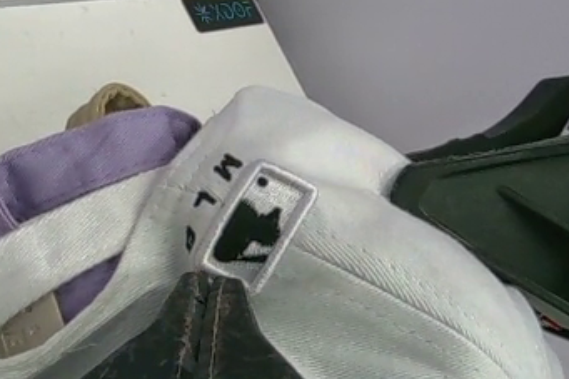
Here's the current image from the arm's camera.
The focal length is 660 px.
Can you see if the white hat is left of the fingertips? (Y/N)
N

